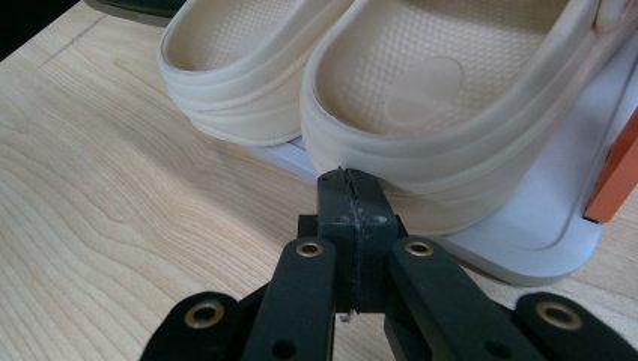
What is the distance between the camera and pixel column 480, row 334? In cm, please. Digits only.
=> 4.8
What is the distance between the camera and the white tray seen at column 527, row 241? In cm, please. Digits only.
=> 11.8
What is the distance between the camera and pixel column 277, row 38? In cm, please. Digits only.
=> 13.2
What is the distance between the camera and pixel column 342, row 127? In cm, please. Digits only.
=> 9.9
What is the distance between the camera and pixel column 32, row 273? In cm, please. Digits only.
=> 18.5
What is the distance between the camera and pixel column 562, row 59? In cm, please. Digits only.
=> 9.5
